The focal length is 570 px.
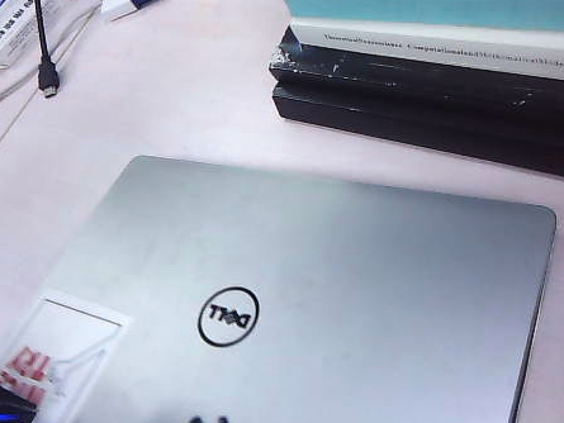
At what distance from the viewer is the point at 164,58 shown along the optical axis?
0.563 m

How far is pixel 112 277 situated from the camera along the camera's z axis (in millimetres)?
427

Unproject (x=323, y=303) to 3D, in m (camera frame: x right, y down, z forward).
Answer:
(0.025, 0.056, 0.351)

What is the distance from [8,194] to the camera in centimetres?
55.7

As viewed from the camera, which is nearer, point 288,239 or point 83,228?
point 288,239

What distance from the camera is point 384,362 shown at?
1.055 feet

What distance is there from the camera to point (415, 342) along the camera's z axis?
1.054 ft

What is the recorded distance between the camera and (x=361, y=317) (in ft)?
1.112

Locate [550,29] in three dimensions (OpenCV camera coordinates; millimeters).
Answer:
(146, -99, 316)

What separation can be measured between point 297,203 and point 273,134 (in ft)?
0.283

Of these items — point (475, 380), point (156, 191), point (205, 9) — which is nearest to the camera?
point (475, 380)

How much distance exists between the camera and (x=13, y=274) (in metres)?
0.499

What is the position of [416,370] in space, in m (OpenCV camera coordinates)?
(0.072, 0.085, 0.314)

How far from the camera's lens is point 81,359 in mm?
399

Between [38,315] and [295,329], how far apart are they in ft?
0.692

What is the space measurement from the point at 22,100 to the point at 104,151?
0.168 m

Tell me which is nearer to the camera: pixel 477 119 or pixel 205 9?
pixel 477 119

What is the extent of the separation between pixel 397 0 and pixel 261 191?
0.506 feet

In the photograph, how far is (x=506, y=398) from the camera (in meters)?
0.292

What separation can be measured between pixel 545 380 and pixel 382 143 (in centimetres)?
18.6

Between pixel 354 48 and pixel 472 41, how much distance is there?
0.276 feet

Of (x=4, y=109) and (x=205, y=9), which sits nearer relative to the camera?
(x=205, y=9)

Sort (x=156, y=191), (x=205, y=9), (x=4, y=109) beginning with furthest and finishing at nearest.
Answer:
(x=4, y=109) > (x=205, y=9) > (x=156, y=191)
